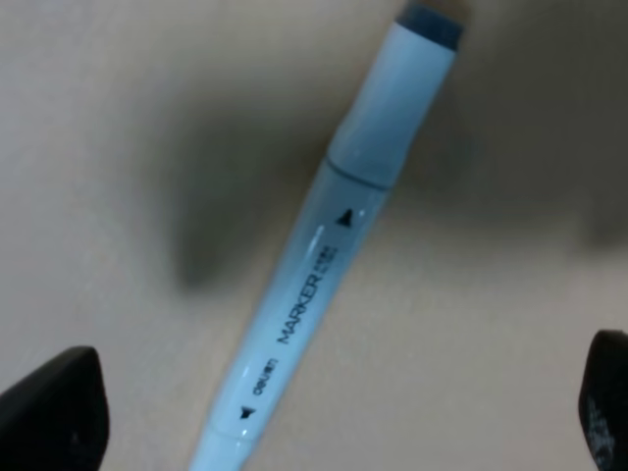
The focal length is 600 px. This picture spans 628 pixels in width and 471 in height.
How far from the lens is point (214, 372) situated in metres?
0.16

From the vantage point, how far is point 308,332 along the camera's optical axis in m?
0.15

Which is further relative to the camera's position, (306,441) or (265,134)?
(306,441)

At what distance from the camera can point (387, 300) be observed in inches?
6.27

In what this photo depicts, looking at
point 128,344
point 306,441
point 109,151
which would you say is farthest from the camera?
point 306,441

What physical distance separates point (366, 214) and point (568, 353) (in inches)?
3.28

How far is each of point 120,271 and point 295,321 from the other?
4.5 cm

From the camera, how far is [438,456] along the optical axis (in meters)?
0.19

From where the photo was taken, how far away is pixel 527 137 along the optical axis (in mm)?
142

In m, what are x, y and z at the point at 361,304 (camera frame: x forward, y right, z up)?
(0.159, 0.013, -0.019)

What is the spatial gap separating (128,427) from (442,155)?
4.49 inches

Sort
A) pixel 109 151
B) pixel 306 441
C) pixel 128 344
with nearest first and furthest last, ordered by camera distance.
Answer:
pixel 109 151, pixel 128 344, pixel 306 441

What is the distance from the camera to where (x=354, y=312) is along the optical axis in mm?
160

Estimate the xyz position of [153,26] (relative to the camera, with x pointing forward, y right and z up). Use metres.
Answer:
(0.124, -0.033, 0.042)

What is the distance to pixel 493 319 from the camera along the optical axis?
16.5 cm

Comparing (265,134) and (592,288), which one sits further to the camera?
(592,288)

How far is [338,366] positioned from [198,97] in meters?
0.08

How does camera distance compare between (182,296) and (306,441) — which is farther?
(306,441)

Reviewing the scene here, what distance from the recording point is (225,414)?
16.0 centimetres

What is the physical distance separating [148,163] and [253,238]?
0.03 m

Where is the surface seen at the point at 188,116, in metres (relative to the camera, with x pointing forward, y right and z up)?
(0.133, -0.027, 0.026)

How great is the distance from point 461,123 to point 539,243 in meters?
0.04

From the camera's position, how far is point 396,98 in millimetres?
124
